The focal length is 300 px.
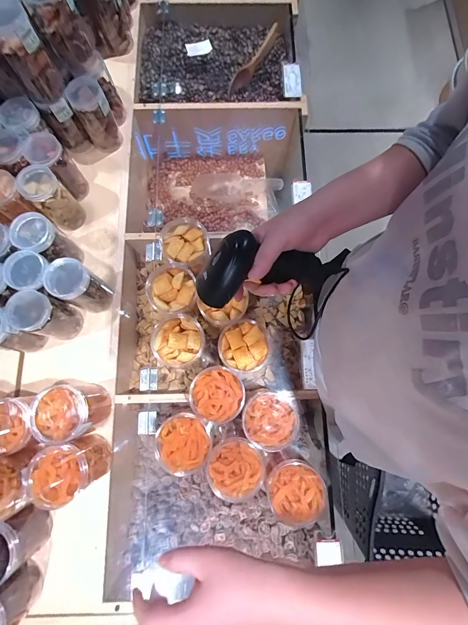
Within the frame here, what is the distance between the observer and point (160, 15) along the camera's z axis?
0.79 meters

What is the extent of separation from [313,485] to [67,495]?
14.06 inches

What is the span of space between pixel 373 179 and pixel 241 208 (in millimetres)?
491

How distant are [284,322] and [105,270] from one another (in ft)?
1.29

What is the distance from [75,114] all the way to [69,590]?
0.86 m

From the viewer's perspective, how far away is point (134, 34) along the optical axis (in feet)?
2.54

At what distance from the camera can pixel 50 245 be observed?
20.44 inches

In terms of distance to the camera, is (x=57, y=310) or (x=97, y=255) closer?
(x=57, y=310)

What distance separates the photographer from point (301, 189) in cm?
65.3

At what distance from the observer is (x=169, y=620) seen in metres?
0.28

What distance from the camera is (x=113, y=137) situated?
672mm

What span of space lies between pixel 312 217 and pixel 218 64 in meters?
0.74

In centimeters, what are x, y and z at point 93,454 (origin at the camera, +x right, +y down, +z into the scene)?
(-22.7, 22.9, 48.9)

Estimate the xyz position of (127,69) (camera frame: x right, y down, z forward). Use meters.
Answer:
(-0.262, -0.597, 0.746)

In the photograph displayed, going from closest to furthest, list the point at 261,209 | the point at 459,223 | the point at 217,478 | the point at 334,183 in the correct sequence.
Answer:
the point at 459,223 < the point at 334,183 < the point at 217,478 < the point at 261,209

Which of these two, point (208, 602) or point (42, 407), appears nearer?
point (208, 602)

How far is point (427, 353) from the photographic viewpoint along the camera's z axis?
0.23m

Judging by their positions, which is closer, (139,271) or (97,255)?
(97,255)

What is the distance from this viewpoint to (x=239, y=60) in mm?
809

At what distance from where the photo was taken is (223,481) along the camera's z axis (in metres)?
0.45

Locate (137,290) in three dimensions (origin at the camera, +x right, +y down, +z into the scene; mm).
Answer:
(-225, -50, 706)

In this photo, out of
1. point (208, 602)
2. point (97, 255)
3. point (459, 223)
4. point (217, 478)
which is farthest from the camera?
point (97, 255)

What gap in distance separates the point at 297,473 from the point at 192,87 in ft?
2.98
